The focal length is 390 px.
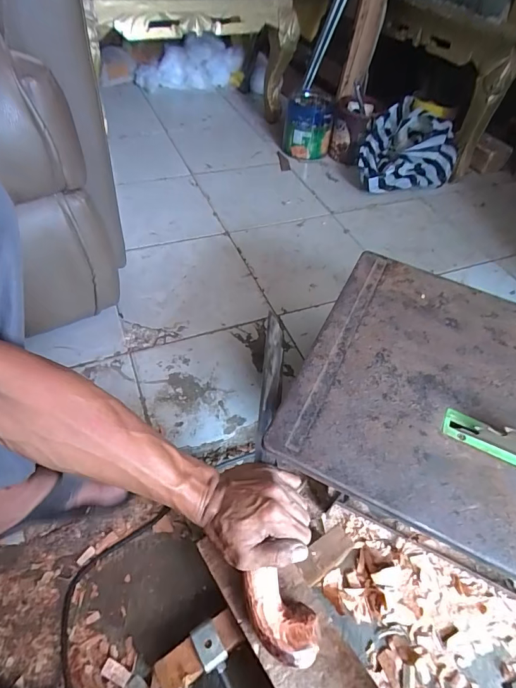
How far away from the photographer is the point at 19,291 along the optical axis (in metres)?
0.355

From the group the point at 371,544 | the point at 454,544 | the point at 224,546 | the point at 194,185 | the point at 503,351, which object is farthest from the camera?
the point at 194,185

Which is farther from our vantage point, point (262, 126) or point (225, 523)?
point (262, 126)

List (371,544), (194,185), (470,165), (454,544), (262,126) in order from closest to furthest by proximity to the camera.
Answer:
1. (454,544)
2. (371,544)
3. (194,185)
4. (470,165)
5. (262,126)

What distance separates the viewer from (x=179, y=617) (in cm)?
47.8

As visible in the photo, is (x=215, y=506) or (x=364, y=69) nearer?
(x=215, y=506)

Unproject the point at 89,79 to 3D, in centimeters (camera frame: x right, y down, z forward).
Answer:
(-21.6, -33.9, 50.0)

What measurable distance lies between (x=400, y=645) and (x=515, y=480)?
0.267 meters

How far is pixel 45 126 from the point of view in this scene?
1.437 ft

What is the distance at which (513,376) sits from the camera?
0.431 metres

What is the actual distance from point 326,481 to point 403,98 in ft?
3.898

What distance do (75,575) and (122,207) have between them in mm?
806

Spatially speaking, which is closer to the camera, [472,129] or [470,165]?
[472,129]

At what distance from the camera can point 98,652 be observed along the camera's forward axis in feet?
1.460

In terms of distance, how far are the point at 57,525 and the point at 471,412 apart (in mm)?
538

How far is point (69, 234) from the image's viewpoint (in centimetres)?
53.1

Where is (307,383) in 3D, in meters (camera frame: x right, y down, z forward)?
(0.053, 0.042, 0.413)

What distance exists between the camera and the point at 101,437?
1.144 feet

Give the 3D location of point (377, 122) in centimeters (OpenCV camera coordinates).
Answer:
(35.1, -64.9, 114.0)

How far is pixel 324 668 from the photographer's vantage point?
369mm

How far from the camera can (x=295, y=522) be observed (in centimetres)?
38.9

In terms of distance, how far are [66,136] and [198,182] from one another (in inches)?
25.18

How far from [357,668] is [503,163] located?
57.61 inches
